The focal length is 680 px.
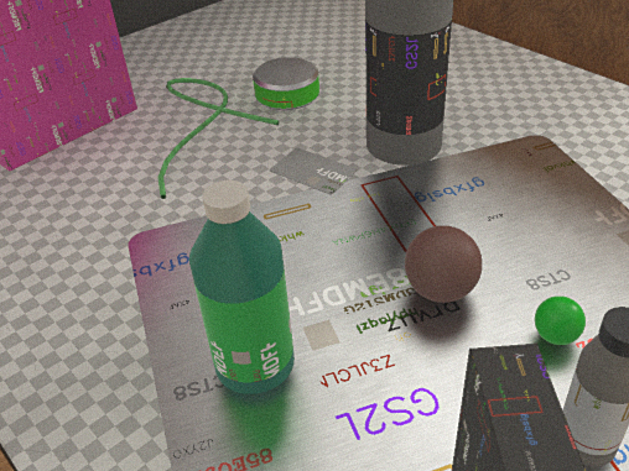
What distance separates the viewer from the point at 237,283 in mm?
456

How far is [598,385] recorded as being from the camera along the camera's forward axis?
0.420 meters

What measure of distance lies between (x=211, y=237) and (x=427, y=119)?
352 millimetres

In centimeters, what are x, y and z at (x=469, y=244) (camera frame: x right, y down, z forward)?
(13.0, 0.7, 56.4)

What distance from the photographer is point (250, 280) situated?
457 millimetres

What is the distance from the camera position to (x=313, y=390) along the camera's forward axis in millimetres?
535

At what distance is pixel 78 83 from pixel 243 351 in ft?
1.511

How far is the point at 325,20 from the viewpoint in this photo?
1061 mm

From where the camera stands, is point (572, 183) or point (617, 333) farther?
point (572, 183)

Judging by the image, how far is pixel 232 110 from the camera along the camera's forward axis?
85.4 cm

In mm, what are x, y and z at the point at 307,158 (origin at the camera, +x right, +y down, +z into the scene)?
(-8, -88, 773)

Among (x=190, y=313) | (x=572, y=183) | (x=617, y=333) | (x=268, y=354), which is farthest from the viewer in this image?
(x=572, y=183)

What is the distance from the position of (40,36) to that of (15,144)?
0.125 metres

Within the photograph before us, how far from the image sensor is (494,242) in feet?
2.136

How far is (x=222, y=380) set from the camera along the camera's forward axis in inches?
21.27

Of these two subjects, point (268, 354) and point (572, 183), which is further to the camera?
point (572, 183)

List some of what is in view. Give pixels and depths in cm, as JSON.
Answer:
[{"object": "can", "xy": [286, 83], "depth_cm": 84.1}, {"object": "bottle", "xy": [242, 292], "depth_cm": 46.1}, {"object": "card", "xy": [313, 171], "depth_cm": 75.5}, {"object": "ball", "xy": [443, 263], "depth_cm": 55.3}]

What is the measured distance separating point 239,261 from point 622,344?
0.244 m
